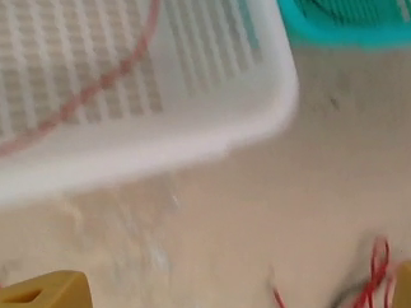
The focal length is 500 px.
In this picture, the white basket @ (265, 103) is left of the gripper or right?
right
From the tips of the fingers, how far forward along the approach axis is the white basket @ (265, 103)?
That'd be 20.1 centimetres.
